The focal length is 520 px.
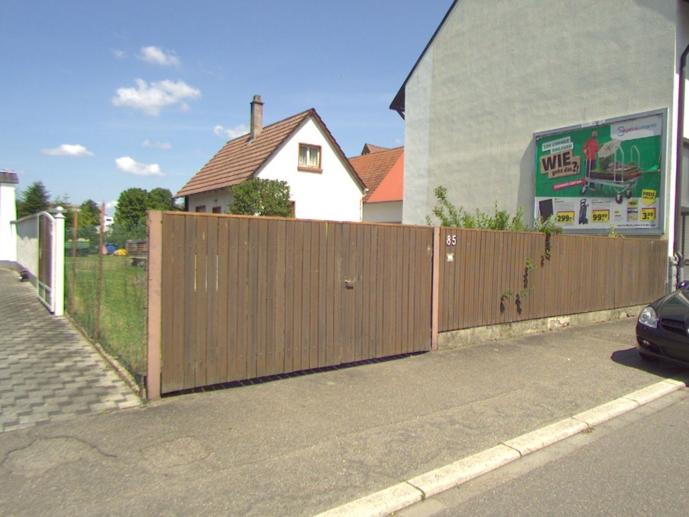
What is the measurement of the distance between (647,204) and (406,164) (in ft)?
31.1

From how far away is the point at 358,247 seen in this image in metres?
6.11

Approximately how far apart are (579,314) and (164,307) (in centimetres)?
729

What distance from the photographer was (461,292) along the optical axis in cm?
720

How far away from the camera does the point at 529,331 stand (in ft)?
26.8

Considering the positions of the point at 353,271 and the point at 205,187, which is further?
the point at 205,187

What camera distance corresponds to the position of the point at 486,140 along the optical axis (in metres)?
16.4

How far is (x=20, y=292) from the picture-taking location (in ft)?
41.6

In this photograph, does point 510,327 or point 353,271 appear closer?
point 353,271

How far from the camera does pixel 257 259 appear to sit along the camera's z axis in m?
5.31

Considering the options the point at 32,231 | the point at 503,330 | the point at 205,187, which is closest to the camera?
the point at 503,330

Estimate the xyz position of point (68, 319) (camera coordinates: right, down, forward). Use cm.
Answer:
(-451, 97, 891)

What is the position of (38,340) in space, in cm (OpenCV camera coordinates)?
(-408, 105, 729)

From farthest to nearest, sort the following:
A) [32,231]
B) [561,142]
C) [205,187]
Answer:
[32,231], [205,187], [561,142]

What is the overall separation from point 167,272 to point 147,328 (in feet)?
1.66

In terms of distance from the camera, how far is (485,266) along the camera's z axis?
24.6 feet

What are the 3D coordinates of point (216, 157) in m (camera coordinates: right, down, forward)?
(-6.40, -4.87, 26.64)

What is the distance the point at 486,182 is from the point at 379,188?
15368 millimetres

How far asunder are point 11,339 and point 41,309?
2.75 metres

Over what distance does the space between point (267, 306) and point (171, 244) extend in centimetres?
114

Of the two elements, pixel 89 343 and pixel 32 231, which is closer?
pixel 89 343

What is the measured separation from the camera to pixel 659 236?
11782mm

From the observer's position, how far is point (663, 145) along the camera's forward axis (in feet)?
38.2
